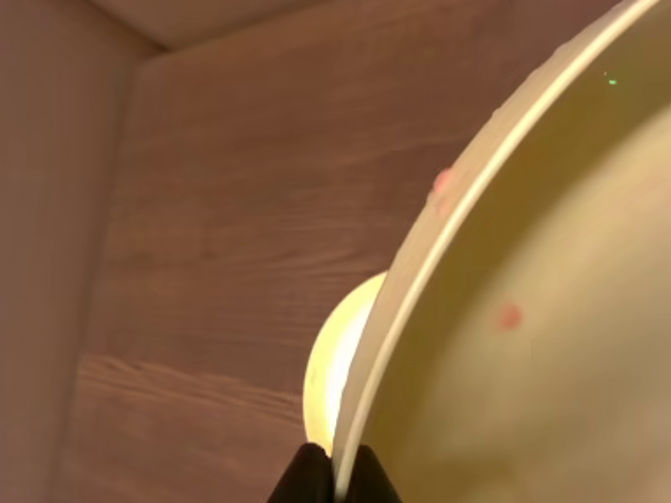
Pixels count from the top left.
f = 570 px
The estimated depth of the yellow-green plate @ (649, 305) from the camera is 11.3 centimeters.
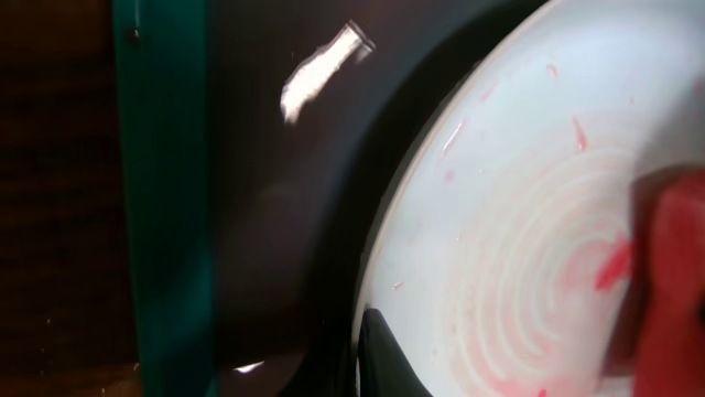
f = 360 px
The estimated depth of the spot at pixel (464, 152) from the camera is 9.2 centimeters.
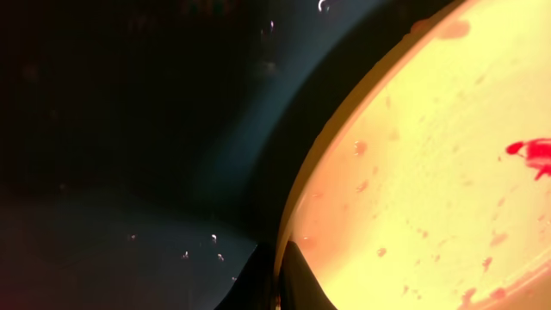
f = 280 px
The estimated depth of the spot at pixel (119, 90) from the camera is 7.1 centimeters.
